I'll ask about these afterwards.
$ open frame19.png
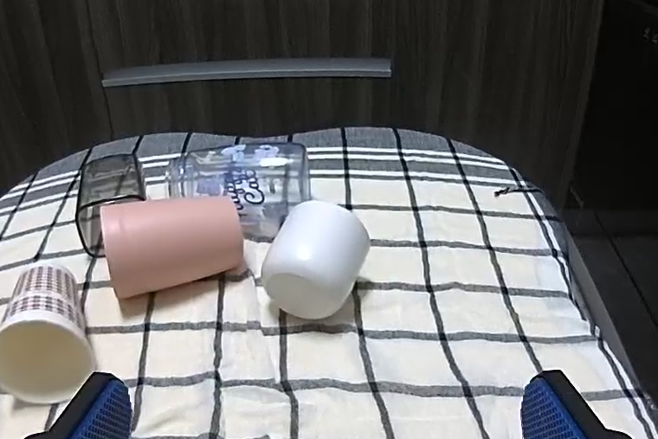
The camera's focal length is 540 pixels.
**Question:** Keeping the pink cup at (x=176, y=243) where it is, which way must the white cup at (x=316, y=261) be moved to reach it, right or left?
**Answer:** Left

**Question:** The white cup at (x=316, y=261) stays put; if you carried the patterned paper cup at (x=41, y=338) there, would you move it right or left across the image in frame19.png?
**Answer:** Right

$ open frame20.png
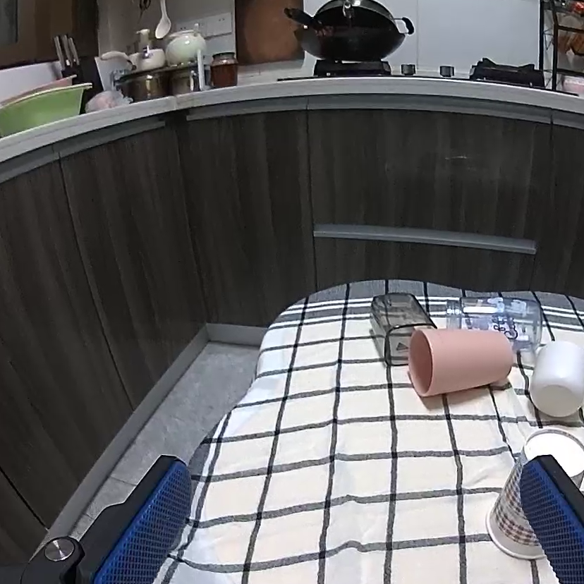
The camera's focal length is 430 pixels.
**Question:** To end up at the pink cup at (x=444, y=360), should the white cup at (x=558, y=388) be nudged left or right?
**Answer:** Left

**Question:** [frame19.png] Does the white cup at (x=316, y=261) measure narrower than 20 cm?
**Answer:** Yes

